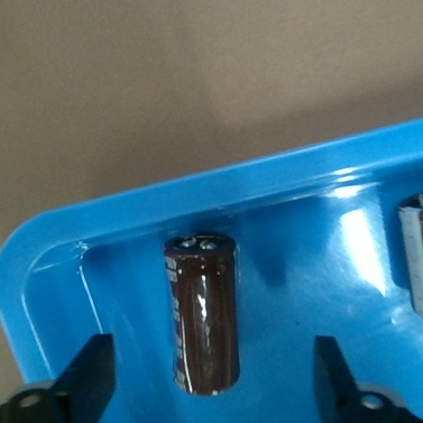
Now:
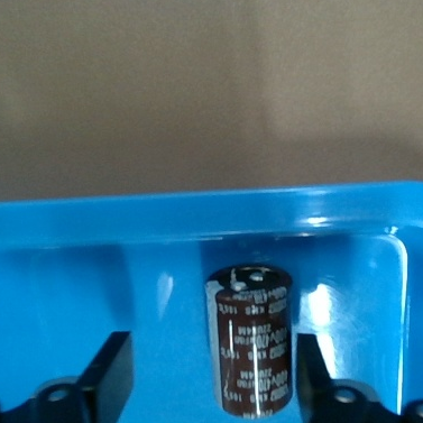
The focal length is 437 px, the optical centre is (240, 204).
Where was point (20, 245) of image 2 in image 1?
[247, 199]
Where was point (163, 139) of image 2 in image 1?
[330, 96]
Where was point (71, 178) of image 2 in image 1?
[252, 147]
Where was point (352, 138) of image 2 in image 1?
out of view
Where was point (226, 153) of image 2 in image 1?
[387, 98]
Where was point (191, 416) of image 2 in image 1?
[383, 347]
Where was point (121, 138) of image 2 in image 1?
[293, 102]
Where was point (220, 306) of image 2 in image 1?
out of view
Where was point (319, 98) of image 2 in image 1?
out of view
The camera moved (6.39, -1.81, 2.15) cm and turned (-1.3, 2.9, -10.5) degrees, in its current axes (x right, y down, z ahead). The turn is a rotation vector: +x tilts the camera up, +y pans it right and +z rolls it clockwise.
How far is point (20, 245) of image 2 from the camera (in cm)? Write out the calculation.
In image 1: (247, 199)
Lens distortion: small
Corrected for the turn = (247, 199) rotated by (1.3, -2.9, 10.5) degrees = (227, 188)
Disparity in x = 227 - 20 = 207 px
Pixels from centre = 227 - 240 = -13 px
Depth = (focal length * move right - pixels from centre * move ahead) / disparity = (437 * 6.39 - (-13) * 2.15) / 207 = (2792.43 - (-27.95)) / 207 = 2820.38 / 207 = 13.6 cm
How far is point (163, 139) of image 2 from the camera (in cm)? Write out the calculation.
In image 1: (330, 96)
Lens distortion: small
Corrected for the turn = (330, 96) rotated by (1.3, -2.9, 10.5) degrees = (327, 103)
Disparity in x = 327 - 163 = 164 px
Pixels from centre = 327 - 240 = 87 px
Depth = (focal length * move right - pixels from centre * move ahead) / disparity = (437 * 6.39 - 87 * 2.15) / 164 = (2792.43 - 187.05) / 164 = 2605.38 / 164 = 15.9 cm
